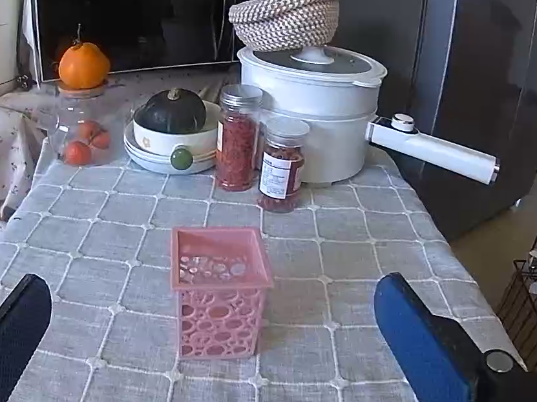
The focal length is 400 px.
> In relation to the white rice cooker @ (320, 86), is the pink basket @ (220, 266) right or left in the image?
left
> Relative to the photo, should the pink basket @ (220, 266) be pushed down or up so it arrives at the white rice cooker?
up
> Is the pink basket @ (220, 266) small enough across to fit between gripper fingers set to 20 cm? Reply YES or NO.
YES
